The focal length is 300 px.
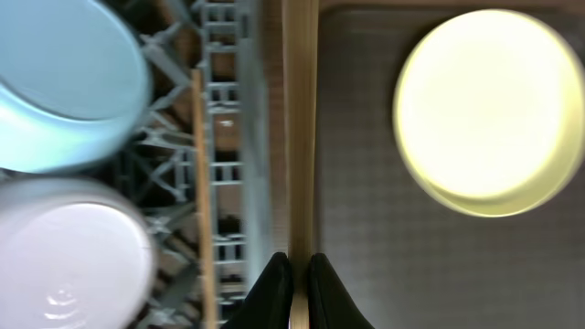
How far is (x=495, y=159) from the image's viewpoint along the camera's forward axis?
285 mm

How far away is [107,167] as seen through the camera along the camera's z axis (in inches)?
9.49

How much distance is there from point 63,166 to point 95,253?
2.17 inches

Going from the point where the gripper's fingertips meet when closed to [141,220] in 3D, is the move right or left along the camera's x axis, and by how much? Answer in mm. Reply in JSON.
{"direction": "left", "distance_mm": 101}

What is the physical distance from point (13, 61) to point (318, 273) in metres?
0.174

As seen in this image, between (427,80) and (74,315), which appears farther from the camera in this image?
(427,80)

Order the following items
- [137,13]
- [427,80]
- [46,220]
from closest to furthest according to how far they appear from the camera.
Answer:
[46,220] < [137,13] < [427,80]

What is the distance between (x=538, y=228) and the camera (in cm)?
29.2

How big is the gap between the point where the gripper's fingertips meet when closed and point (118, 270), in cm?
14.2

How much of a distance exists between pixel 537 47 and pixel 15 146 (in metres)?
0.406

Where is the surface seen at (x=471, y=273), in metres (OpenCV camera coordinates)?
(0.171, 0.106, 0.286)

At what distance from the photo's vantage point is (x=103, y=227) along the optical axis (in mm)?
176

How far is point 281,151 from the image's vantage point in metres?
0.268

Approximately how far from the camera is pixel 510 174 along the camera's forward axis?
287 millimetres

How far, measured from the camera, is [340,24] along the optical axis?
27.3cm

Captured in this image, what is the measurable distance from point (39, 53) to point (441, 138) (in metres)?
0.299

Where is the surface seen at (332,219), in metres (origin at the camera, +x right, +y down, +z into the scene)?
(0.034, 0.050, 0.273)

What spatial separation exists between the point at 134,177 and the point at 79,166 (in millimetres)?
61

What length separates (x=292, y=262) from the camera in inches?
3.22

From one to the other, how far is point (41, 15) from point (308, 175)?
0.179 meters

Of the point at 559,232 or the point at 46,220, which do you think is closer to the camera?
the point at 46,220

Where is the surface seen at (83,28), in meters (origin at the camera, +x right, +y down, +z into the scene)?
(-0.123, -0.079, 0.171)

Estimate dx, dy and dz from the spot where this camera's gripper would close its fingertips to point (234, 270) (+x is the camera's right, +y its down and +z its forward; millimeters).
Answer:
(-51, 57, 161)

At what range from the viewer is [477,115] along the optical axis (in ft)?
0.927

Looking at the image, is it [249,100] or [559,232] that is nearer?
[249,100]

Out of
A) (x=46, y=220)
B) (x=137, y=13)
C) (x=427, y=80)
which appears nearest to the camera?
(x=46, y=220)

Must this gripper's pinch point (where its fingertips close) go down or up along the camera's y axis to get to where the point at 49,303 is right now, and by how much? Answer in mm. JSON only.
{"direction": "down", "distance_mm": 40}
